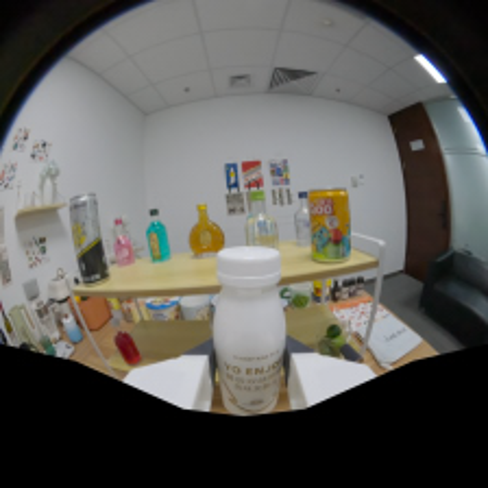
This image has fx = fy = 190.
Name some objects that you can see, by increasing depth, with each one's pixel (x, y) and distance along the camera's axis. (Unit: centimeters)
black silver can: [83, 210]; 20.1 cm
yellow drink can: [330, 216]; 20.7 cm
clear bottle: [260, 227]; 21.9 cm
red bottle: [123, 340]; 25.0 cm
clear bottle: [301, 218]; 31.4 cm
teal bottle: [157, 236]; 32.2 cm
pink bottle: [123, 247]; 32.6 cm
amber glass bottle: [205, 238]; 32.6 cm

